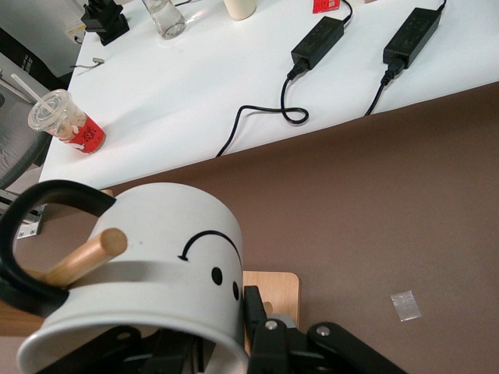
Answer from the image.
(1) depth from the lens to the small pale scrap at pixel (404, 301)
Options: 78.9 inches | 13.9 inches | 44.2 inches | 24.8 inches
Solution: 13.9 inches
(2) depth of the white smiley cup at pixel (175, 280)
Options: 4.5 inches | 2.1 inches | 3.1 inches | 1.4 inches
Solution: 4.5 inches
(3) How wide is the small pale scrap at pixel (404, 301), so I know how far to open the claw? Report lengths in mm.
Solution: 25 millimeters
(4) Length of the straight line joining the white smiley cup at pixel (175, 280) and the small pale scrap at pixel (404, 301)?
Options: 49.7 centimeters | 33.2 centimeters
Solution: 33.2 centimeters
